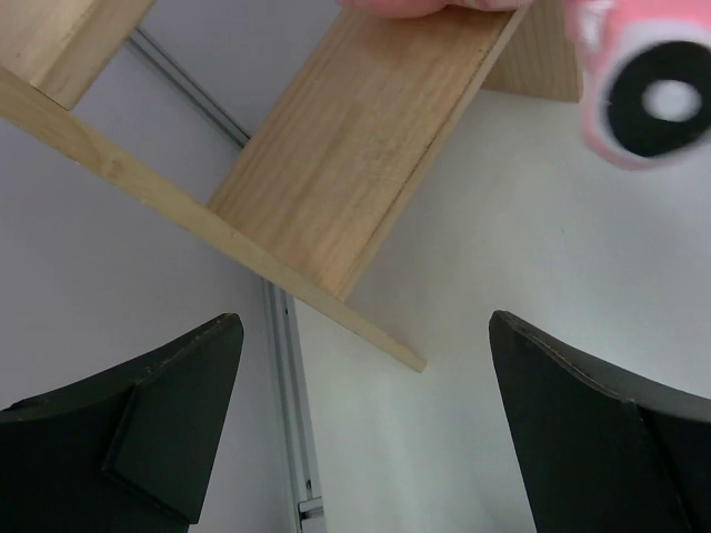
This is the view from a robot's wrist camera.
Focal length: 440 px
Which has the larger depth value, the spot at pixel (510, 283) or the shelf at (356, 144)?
spot at pixel (510, 283)
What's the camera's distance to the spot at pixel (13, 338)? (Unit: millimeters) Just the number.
328
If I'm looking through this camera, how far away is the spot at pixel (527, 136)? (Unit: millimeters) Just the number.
548
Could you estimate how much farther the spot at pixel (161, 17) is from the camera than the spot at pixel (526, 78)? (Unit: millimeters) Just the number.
94
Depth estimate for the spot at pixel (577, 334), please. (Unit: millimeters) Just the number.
430
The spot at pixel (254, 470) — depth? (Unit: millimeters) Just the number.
509
